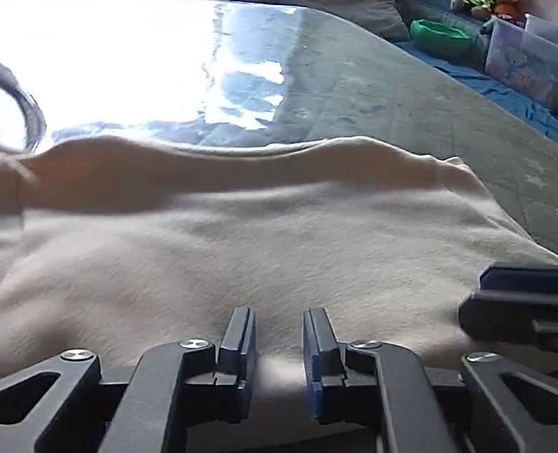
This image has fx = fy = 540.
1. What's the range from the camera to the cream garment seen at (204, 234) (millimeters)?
198
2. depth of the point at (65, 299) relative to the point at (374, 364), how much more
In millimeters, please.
38
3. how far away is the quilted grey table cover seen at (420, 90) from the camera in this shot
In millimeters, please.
521
